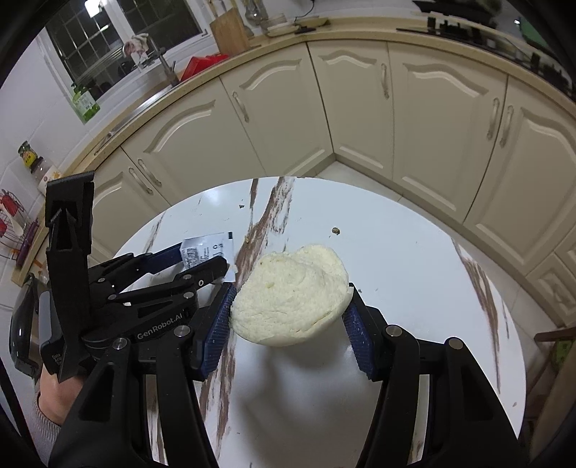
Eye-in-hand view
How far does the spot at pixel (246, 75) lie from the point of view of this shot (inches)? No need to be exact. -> 27 inches
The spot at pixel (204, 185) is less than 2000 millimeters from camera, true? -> yes
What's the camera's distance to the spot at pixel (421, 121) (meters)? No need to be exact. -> 0.61 meters
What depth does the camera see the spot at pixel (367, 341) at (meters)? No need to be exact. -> 0.07 meters
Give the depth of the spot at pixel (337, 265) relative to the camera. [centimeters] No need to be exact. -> 12 centimeters
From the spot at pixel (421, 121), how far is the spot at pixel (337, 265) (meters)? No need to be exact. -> 0.78 meters
